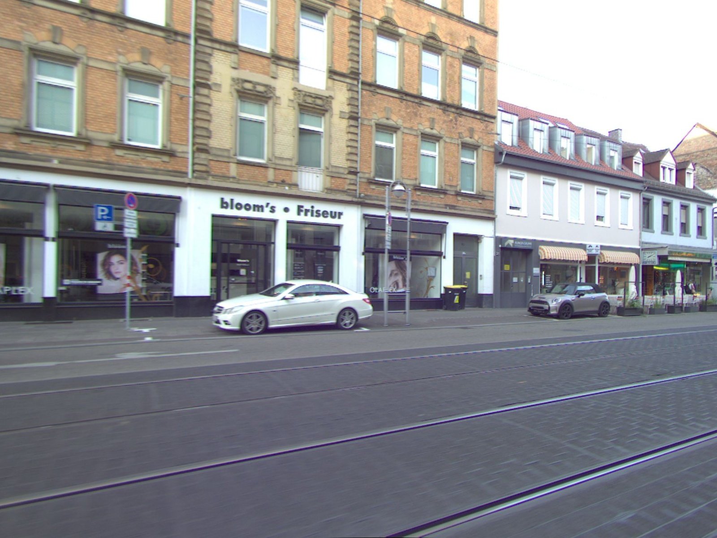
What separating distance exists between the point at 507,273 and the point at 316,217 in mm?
11008

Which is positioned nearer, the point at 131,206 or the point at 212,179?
the point at 131,206

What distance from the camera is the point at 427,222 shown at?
19224mm

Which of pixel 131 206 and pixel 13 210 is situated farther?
pixel 13 210

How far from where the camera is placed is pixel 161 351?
28.7 ft

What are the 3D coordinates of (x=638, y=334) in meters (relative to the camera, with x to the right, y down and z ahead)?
(7.17, 1.61, 10.89)

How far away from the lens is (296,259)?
1709 centimetres

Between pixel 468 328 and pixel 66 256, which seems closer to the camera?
pixel 468 328

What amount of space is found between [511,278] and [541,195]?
471cm

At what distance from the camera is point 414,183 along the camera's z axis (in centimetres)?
1905

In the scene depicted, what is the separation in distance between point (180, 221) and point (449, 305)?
11.3 meters

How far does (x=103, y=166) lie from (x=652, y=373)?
49.0ft

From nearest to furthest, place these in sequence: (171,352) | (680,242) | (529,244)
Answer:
(171,352)
(529,244)
(680,242)

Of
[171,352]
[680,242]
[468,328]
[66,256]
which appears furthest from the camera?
[680,242]

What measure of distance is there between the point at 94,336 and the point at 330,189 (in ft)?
30.4

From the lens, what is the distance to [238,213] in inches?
611

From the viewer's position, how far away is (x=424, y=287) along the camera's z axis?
68.9 feet

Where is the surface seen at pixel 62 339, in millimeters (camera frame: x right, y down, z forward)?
(-6743, 1535, 10463)

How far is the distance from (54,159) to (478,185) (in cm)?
1639

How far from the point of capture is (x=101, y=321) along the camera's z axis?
505 inches

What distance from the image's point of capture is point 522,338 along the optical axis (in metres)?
9.94

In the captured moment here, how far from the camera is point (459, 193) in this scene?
20.2 m

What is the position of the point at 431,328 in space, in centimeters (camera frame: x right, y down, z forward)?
(219, 172, 1303)
